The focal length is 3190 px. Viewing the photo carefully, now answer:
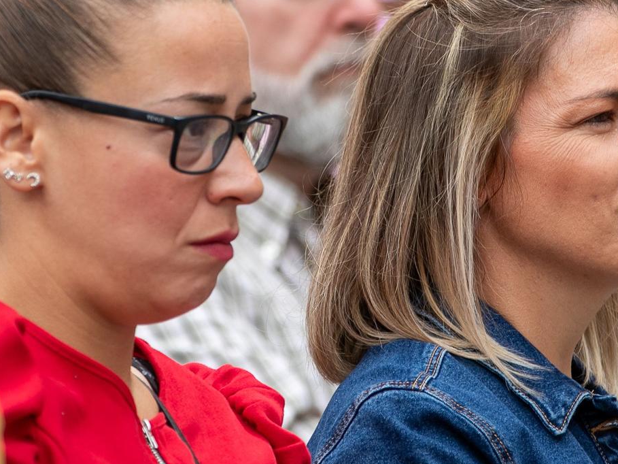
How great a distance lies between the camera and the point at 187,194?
391cm

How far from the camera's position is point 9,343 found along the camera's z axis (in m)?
3.70

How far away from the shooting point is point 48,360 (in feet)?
12.7

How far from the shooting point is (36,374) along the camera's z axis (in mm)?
3711

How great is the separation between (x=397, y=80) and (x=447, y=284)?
370mm

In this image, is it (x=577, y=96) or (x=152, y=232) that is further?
(x=577, y=96)

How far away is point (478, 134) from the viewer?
470 cm

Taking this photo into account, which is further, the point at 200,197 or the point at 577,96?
the point at 577,96

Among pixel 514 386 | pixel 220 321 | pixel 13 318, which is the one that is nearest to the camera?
pixel 13 318

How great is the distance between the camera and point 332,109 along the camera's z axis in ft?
25.6

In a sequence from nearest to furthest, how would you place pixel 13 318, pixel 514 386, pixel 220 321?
pixel 13 318
pixel 514 386
pixel 220 321

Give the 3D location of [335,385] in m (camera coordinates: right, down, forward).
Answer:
(0.05, 0.30, 6.26)

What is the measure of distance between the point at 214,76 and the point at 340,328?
95cm

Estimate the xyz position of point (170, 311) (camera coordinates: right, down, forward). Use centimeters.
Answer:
(-17, 10, 400)

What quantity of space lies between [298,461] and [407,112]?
703 mm

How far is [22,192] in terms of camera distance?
396 centimetres

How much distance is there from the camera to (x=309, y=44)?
805 cm

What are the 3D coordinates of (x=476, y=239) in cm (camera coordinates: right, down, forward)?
(25, 1, 481)

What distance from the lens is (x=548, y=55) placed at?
4740 mm

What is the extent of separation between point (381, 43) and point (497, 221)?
0.42 metres

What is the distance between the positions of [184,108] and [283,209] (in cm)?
350

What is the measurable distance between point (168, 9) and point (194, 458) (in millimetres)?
607
